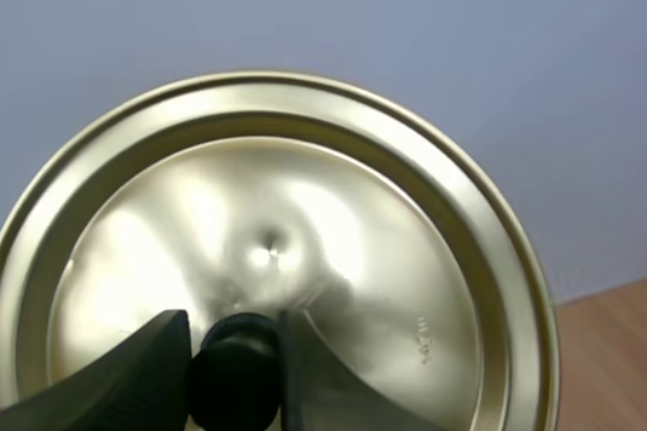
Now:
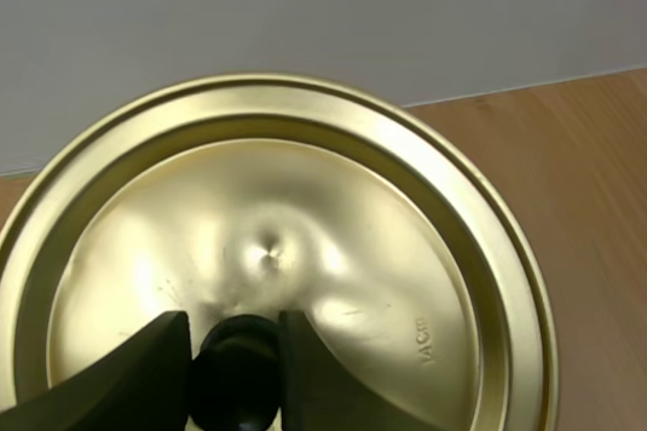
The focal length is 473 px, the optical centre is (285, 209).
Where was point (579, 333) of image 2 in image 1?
out of view
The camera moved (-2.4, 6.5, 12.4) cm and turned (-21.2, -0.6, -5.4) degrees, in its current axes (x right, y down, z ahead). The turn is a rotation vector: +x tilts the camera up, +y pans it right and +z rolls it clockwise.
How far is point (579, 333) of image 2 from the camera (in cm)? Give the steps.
Match in image 1: out of view, so can't triangulate
Depth by eye ≈ 28.6 cm
